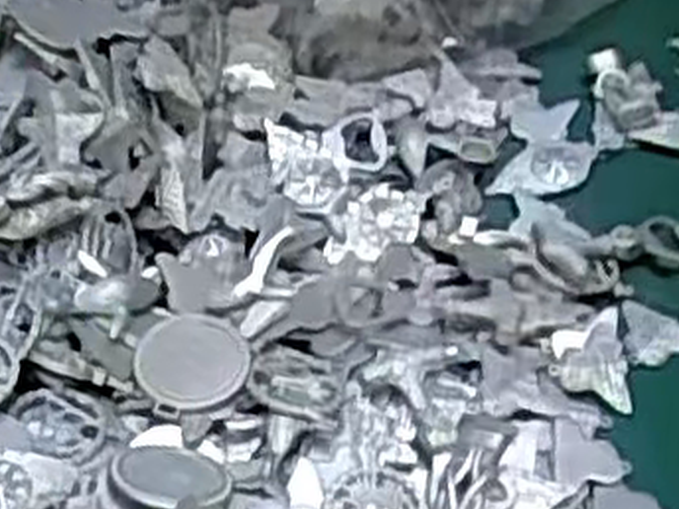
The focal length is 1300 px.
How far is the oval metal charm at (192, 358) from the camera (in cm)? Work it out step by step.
Opposite edges: (133, 363), (251, 363)
Real size: about 4.2 cm
Size in the image = 251 - 133 = 118 px
Distance = focal length * real size / size in the image = 1300 * 4.2 / 118 = 46.3 cm
